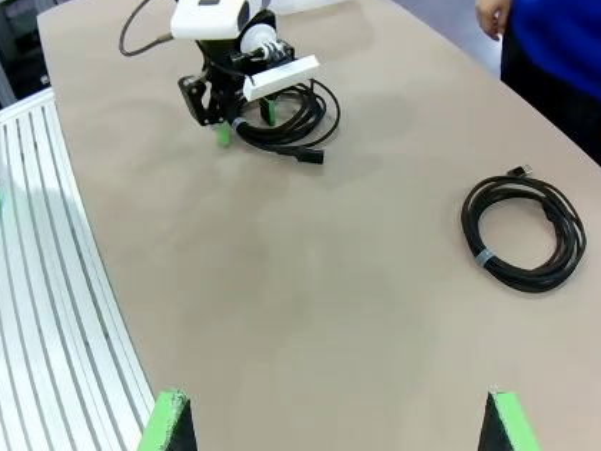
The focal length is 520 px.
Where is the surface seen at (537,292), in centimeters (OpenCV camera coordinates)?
(24.1, 6.5, 48.7)

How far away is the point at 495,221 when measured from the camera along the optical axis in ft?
1.792

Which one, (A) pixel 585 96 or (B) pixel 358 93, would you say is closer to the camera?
(B) pixel 358 93

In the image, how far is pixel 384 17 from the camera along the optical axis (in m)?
0.834

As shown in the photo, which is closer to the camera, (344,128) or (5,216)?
(344,128)

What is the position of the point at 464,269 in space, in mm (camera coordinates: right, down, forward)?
(166, 43, 507)

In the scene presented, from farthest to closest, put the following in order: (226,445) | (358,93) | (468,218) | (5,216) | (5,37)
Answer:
1. (5,37)
2. (5,216)
3. (358,93)
4. (468,218)
5. (226,445)

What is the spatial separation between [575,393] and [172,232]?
443mm

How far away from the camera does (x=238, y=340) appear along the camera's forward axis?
0.467 metres

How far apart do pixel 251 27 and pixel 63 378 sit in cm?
47.7

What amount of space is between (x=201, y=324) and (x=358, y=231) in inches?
7.45

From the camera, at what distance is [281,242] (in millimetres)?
537

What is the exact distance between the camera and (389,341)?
0.460 m

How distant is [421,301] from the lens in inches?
19.16

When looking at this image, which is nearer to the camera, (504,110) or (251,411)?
(251,411)

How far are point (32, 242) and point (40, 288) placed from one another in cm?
9.6

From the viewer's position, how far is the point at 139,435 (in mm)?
549

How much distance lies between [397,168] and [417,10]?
2.403 metres

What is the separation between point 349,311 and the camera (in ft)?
1.581

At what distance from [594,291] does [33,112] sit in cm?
104.2

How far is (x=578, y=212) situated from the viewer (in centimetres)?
55.3

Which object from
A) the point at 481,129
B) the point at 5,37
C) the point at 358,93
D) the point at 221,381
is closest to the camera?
the point at 221,381

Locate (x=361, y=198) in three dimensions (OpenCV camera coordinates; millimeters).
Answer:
(67, -31, 572)
